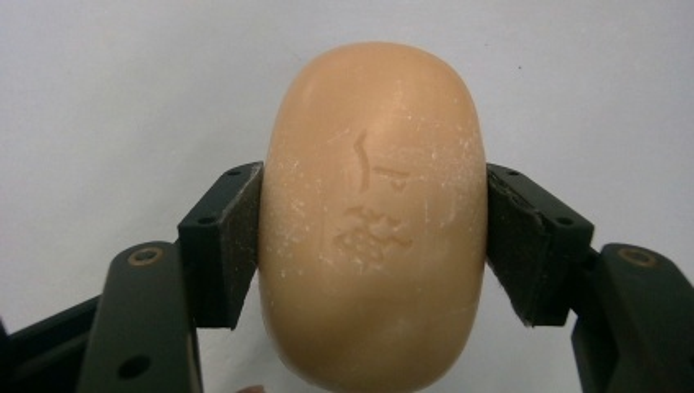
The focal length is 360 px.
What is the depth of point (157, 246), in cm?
7.6
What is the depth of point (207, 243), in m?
0.072
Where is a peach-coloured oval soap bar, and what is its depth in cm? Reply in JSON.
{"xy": [374, 202], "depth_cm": 7.9}
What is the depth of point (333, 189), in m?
0.081
